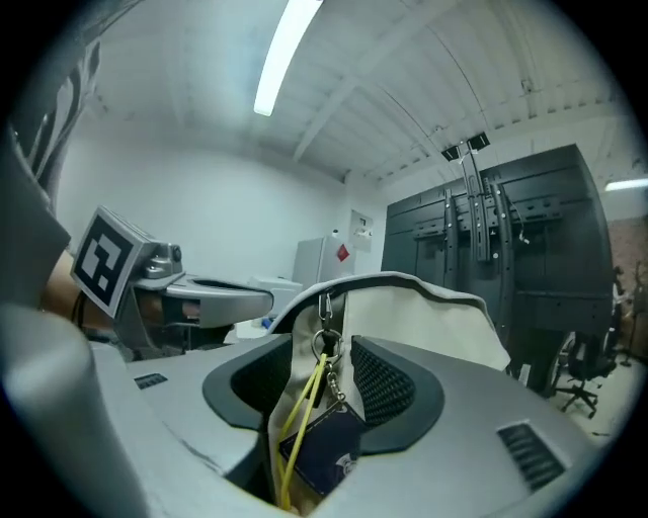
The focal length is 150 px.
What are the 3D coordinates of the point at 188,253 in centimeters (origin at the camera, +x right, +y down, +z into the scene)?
(-160.5, -4.1, 147.4)

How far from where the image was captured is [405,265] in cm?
87.3

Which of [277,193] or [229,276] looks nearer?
[229,276]

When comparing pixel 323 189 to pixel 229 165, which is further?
pixel 323 189

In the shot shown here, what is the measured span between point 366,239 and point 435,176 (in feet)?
5.803

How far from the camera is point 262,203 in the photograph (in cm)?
190.4

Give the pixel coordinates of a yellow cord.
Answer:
[306,418]

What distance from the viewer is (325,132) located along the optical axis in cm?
179.4

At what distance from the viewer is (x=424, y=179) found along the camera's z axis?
2.365m

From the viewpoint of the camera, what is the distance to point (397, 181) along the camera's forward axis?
2364 millimetres

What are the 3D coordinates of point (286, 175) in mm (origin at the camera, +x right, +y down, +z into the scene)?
(-555, -1206, 2070)

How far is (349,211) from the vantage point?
7.940ft

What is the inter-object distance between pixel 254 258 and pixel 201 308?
1.907 metres

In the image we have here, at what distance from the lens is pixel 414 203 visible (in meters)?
0.896

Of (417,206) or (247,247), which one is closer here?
(417,206)

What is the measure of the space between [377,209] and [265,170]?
2047mm

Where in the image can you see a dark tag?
[322,445]

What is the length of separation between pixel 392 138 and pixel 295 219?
5.935ft

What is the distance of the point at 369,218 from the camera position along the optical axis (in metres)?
2.622
